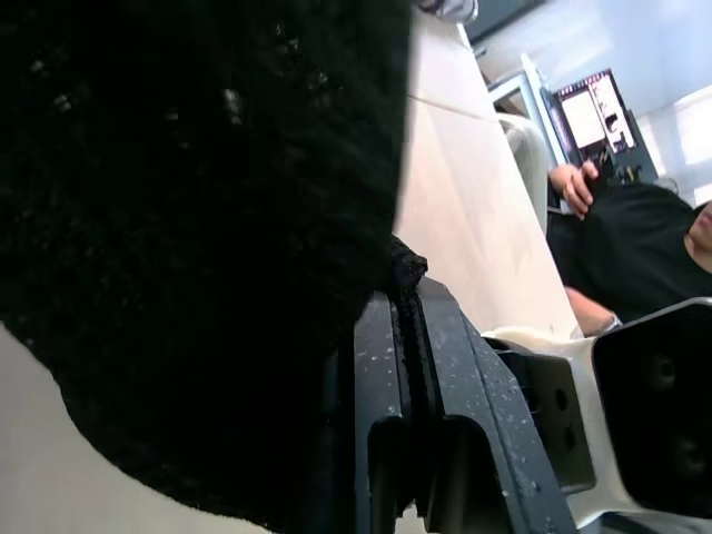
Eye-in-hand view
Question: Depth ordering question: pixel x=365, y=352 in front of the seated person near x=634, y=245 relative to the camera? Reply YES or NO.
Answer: YES

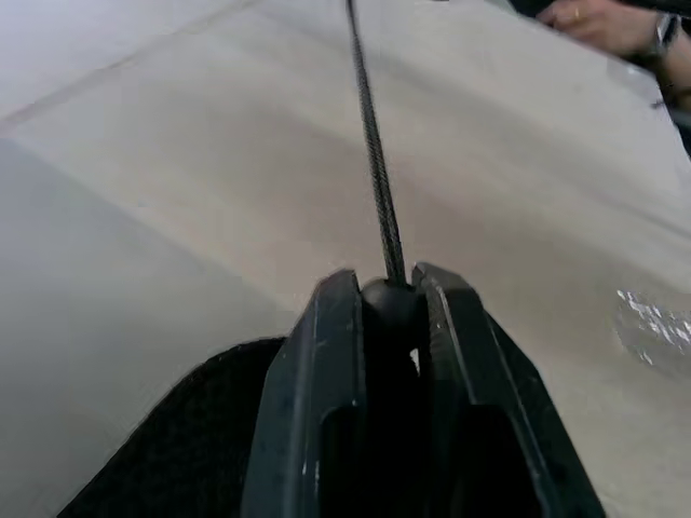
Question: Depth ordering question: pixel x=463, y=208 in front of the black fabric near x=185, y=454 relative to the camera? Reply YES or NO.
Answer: NO

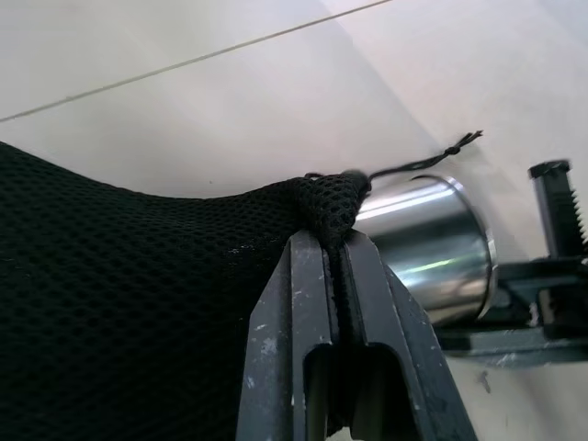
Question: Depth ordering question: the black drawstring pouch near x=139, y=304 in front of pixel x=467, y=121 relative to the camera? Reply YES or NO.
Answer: YES

